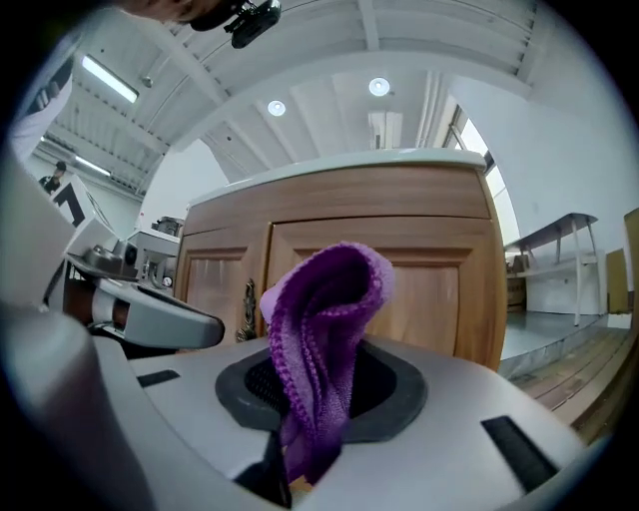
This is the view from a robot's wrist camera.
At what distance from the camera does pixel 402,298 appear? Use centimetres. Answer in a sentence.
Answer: Pixel 402,298 is at a depth of 13.8 cm.
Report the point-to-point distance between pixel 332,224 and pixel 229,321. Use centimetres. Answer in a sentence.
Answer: The straight-line distance between pixel 332,224 and pixel 229,321 is 20.7 cm.
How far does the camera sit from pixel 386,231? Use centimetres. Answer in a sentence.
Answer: Pixel 386,231 lies at roughly 15.0 cm from the camera.
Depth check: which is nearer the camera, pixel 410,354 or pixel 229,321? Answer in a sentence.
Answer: When pixel 410,354 and pixel 229,321 are compared by distance to the camera, the closer is pixel 410,354.
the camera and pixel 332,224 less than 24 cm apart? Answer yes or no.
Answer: yes
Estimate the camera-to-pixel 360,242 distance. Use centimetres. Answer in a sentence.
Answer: Measured from the camera, pixel 360,242 is 15.7 cm away.
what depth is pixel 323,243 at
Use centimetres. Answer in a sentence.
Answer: In this image, the depth of pixel 323,243 is roughly 16.9 cm.
